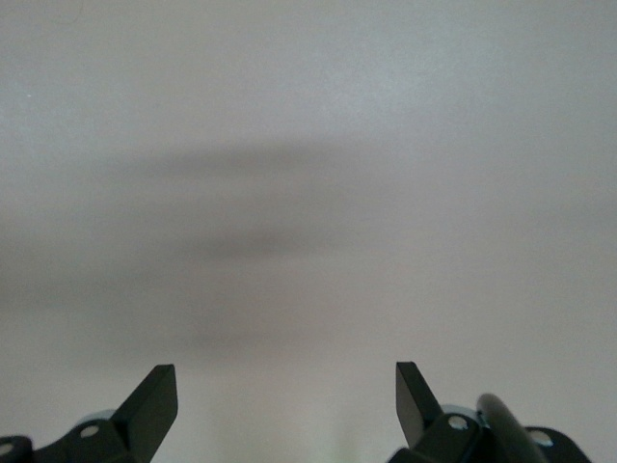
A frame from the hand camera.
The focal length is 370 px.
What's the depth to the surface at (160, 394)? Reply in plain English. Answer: 13.3 cm, roughly.
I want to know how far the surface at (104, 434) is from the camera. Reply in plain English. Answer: I'd say 10.2 cm.
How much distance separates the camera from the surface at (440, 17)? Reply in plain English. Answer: 40.4 cm or so.
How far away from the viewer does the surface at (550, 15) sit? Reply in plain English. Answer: About 39.9 cm from the camera.
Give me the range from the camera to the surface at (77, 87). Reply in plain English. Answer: 43.6 cm from the camera.
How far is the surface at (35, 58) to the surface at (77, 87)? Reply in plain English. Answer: They're about 5.4 cm apart.
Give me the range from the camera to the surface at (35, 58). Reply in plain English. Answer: Somewhere near 42.9 cm.
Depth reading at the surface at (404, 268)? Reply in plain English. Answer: 48.6 cm, roughly.
